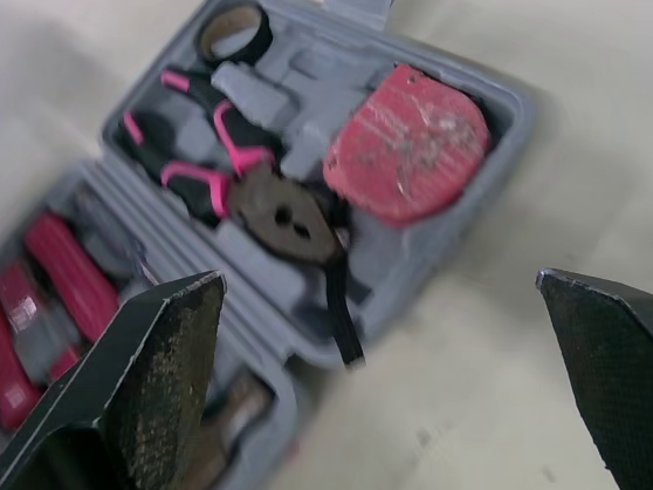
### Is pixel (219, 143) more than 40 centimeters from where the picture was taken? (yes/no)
No

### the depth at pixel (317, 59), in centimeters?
21.4 centimeters

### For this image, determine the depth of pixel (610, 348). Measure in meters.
0.074 meters

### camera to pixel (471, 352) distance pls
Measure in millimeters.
149 millimeters

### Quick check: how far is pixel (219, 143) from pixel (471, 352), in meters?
0.146 meters

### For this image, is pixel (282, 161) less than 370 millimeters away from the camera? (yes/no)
Yes

